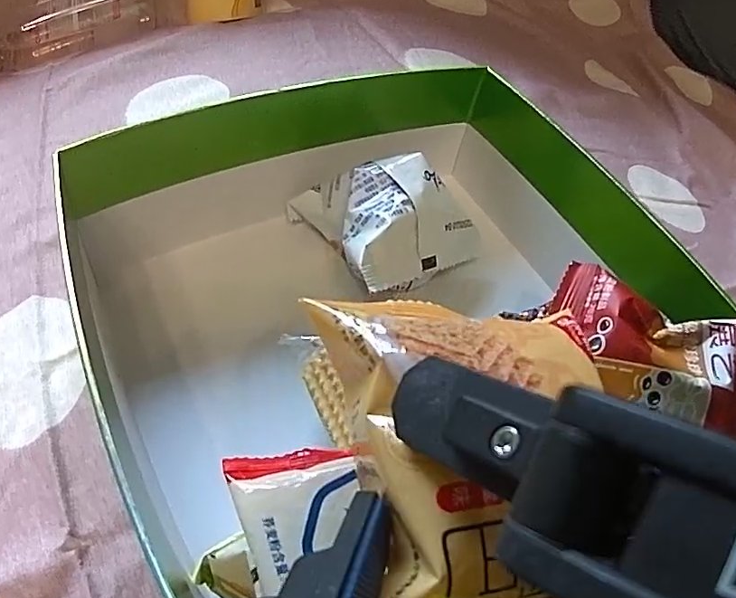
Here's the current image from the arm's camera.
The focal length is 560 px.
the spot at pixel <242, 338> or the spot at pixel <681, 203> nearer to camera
the spot at pixel <242, 338>
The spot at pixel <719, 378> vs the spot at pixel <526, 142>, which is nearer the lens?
the spot at pixel <719, 378>
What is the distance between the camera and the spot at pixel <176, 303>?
~23.4 cm
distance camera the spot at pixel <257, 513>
~11.8 cm
